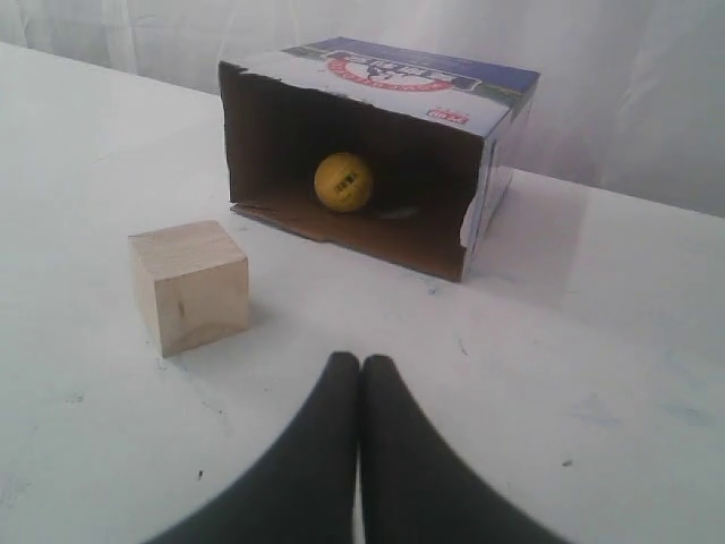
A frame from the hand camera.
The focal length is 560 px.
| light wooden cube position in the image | x=188, y=287 |
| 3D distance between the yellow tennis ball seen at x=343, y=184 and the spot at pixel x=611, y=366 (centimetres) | 27 |
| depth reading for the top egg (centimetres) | not in view |
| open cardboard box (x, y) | x=488, y=170 |
